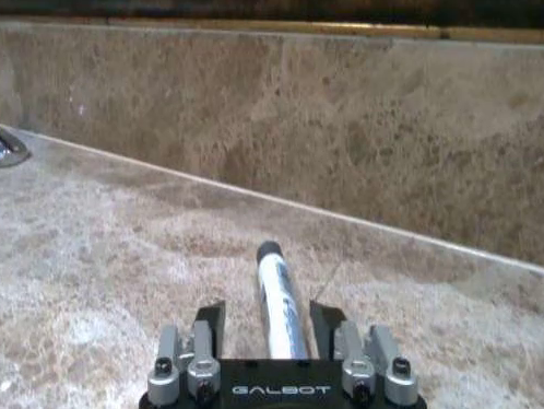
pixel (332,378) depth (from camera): 14cm
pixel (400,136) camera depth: 30cm
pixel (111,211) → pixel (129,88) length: 12cm
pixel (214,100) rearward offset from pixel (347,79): 6cm
